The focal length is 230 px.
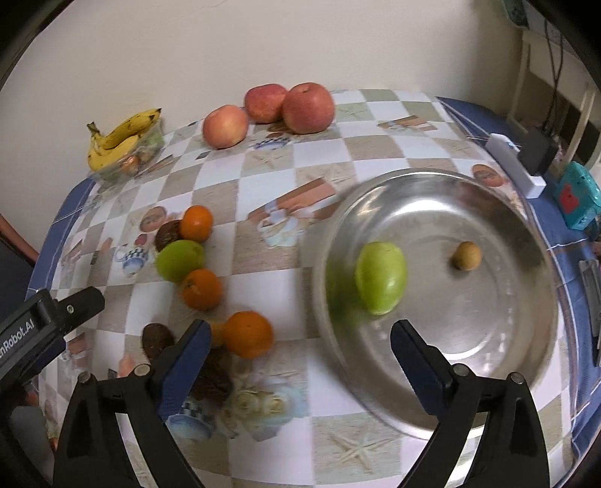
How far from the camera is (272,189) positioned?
0.241 m

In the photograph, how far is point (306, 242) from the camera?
0.209m

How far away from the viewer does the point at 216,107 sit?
1.246ft

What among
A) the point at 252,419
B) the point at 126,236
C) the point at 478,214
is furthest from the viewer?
the point at 126,236

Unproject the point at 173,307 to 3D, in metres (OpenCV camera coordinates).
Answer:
(-0.122, 0.048, 0.197)

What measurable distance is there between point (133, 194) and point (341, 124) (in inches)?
14.03

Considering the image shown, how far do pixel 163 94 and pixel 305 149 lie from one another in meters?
0.361

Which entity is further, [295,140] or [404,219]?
[295,140]

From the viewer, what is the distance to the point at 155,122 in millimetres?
336

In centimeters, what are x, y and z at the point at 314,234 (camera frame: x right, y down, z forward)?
(1.4, -2.1, 21.1)

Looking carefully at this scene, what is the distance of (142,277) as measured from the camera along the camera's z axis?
0.727ft

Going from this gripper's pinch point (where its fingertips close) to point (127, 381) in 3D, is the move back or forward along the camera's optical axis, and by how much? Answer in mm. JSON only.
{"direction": "back", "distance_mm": 73}

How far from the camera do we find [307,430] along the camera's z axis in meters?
0.133

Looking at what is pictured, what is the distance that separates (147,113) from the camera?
0.943 ft

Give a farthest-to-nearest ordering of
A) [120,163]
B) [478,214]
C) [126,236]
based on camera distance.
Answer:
1. [120,163]
2. [126,236]
3. [478,214]

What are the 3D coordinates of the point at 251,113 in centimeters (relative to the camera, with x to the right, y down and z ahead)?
(-7.8, -23.2, 31.4)

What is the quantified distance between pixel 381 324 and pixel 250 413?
12.1 centimetres

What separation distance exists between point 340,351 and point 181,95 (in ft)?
1.699

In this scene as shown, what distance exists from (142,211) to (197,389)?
26.5cm

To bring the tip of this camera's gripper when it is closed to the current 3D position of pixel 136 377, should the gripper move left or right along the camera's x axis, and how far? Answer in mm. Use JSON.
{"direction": "left", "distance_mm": 59}

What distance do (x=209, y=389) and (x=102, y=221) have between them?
0.359 m

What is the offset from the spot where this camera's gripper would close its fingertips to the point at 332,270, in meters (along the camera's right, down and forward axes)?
(0.023, -0.027, 0.036)

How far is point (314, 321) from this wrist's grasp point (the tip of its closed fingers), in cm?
4.8

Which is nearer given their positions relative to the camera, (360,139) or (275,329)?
(275,329)

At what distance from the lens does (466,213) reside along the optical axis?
0.189m

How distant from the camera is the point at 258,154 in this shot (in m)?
0.279
